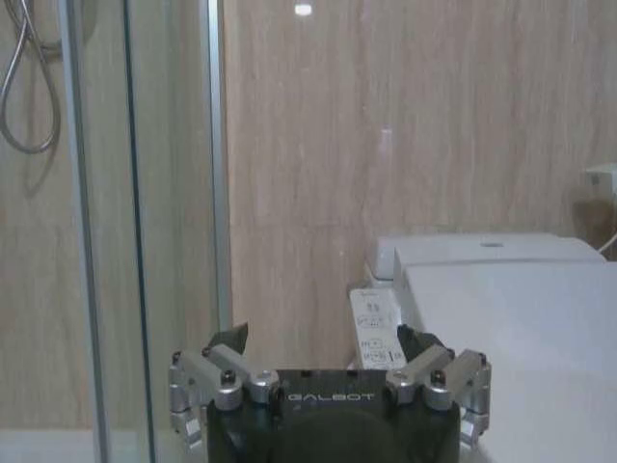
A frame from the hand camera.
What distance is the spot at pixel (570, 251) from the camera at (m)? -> 0.588 m
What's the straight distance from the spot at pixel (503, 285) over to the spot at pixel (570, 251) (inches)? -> 8.0 in
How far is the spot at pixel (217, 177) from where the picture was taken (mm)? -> 826 mm
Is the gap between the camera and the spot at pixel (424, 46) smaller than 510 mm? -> no
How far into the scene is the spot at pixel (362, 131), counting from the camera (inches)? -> 33.0 in
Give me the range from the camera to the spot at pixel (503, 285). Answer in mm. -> 501 mm
